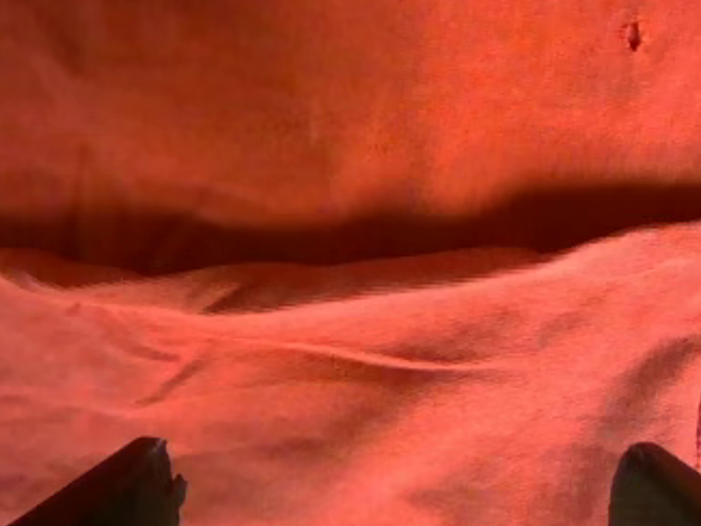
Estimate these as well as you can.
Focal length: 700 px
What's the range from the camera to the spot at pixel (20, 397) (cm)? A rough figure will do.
About 21 cm.
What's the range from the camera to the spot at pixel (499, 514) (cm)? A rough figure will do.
About 19 cm.
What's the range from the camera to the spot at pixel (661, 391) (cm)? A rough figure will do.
About 16 cm.
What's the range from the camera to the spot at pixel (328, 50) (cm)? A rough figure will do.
About 15 cm.
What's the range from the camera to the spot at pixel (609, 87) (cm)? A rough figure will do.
About 14 cm.
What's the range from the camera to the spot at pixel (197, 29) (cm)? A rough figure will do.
About 15 cm.
